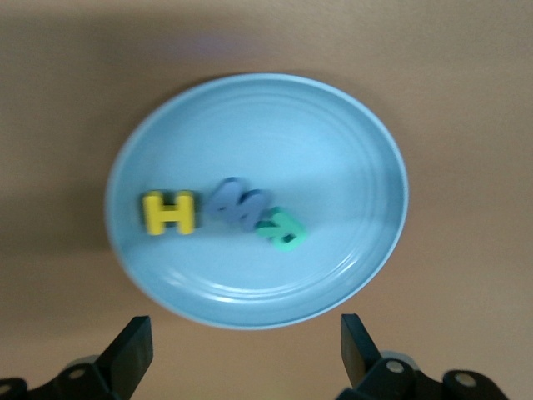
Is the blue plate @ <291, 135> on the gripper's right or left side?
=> right
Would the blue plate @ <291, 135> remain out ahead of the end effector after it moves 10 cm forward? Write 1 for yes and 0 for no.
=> 0
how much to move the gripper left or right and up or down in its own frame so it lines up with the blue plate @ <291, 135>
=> 2.6 cm to the right, then 9.6 cm up
